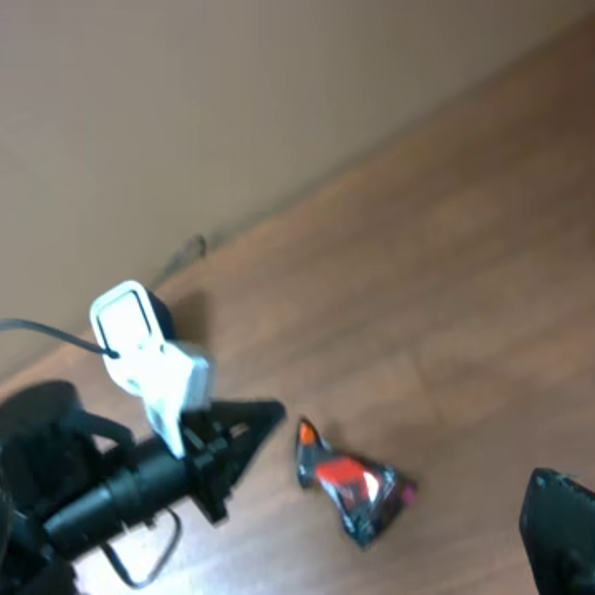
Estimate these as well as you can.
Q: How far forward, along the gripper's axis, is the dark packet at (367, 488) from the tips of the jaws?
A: 12.1 inches
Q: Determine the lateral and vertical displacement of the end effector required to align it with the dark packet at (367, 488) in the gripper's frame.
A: 3.6 inches right / 11.7 inches down
